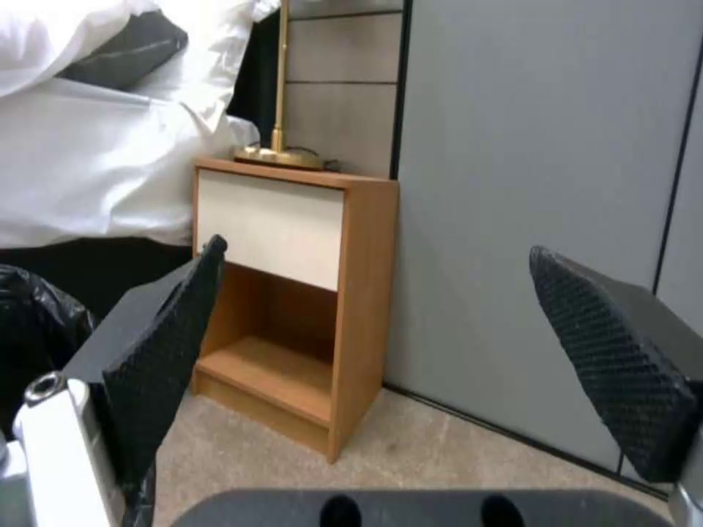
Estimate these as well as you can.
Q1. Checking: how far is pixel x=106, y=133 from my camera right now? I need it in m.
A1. 0.628 metres.

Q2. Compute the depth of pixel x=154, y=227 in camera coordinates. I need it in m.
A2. 0.705 metres.

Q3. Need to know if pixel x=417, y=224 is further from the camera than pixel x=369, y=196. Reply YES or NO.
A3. YES.

